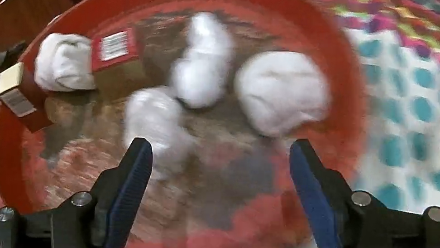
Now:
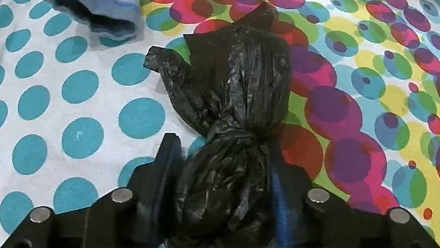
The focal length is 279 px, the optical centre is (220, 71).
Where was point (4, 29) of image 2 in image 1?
[404, 128]
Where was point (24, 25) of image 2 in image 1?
[416, 125]
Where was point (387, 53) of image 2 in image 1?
out of view
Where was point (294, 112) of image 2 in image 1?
out of view
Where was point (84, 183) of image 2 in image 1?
out of view
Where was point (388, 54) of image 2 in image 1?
out of view
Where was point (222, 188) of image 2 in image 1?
on the gripper
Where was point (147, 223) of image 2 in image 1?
on the gripper
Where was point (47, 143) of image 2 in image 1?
out of view
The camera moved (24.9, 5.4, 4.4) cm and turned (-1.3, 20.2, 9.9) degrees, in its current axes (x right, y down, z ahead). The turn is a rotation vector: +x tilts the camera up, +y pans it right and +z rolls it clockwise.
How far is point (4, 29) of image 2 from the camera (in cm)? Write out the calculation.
In image 1: (404, 128)
Lens distortion: too large to triangulate
Estimated depth ~ 17.3 cm
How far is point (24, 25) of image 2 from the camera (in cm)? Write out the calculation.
In image 1: (416, 125)
Lens distortion: too large to triangulate
Estimated depth ~ 18.3 cm
